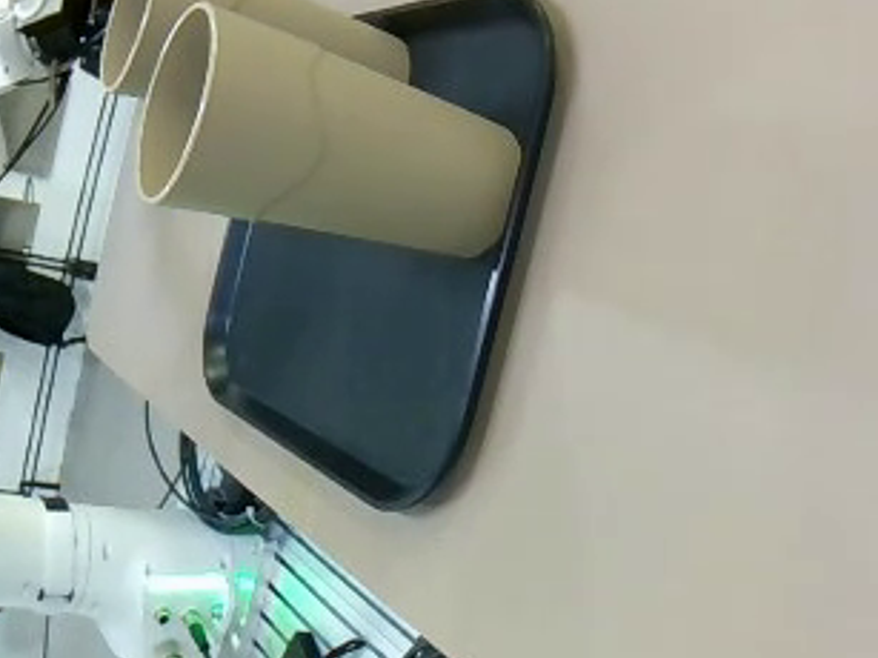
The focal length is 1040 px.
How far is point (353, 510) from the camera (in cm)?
55.7
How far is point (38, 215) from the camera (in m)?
4.194
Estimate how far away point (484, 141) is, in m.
0.448
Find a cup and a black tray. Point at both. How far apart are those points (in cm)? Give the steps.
Cup: pixel (264, 127), depth ≈ 38.8 cm
Black tray: pixel (347, 344), depth ≈ 59.0 cm
Difference across the image ≈ 7.4 cm
Depth difference = 59.0 − 38.8 = 20.2 cm
Total distance = √(difference across the image² + depth difference²) = √(7.4² + 20.2²) = 21.5 cm
